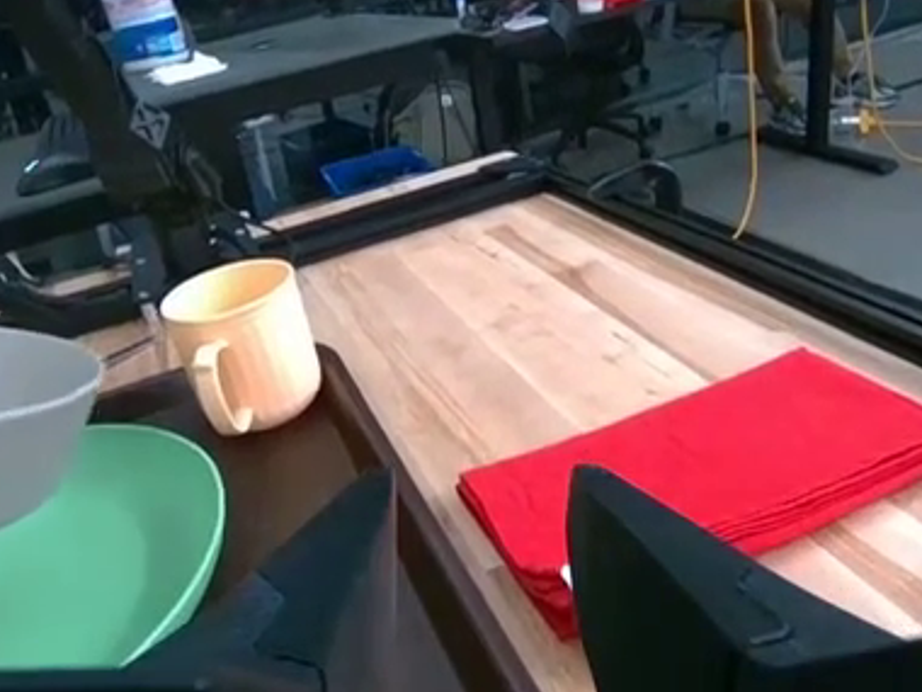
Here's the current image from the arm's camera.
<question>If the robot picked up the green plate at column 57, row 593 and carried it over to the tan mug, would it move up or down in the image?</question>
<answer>up</answer>
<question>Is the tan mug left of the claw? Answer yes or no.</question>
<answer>Yes.</answer>
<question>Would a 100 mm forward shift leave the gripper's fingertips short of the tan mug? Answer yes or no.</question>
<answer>Yes.</answer>
